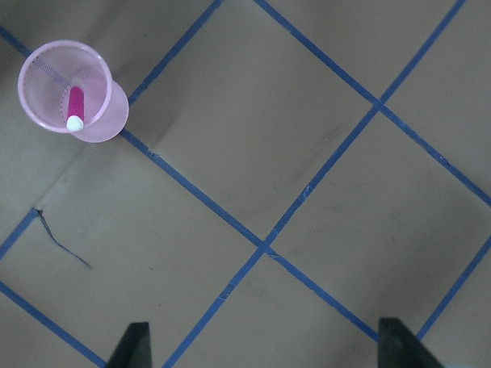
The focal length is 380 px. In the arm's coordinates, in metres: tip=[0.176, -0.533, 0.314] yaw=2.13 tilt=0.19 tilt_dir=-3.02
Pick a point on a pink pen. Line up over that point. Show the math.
Pink pen: at (75, 108)
Spot straight below the gripper: (224, 255)
Offset right in the image ≈ -0.149 m
Offset up in the image ≈ 0.159 m
Image right, in the arm's axes = (cos(yaw), sin(yaw)) = (cos(2.13), sin(2.13)) = (-0.531, 0.848)
Image up, in the arm's axes = (-sin(yaw), cos(yaw)) = (-0.848, -0.531)
Move = offset right × image right + offset up × image up = -0.149 × (-0.531, 0.848) + 0.159 × (-0.848, -0.531) = (-0.056, -0.211) m
Goal = tip + move = (0.176, -0.533) + (-0.056, -0.211) = (0.120, -0.744) m
Length of the move = √((-0.056)² + (-0.211)²) = 0.218 m
Lined up before the move (within 0.02 m)? 0.218 ≥ 0.02, so no
